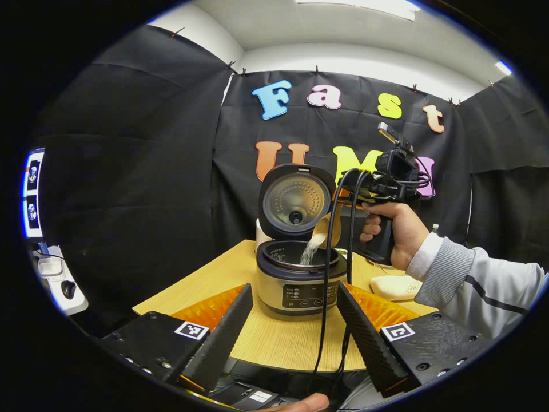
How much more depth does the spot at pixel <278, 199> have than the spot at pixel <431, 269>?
14.4 inches
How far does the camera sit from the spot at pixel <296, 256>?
20.2 inches
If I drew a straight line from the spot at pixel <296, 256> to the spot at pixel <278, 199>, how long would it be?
7.7 inches
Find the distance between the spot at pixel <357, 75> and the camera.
34.9 inches
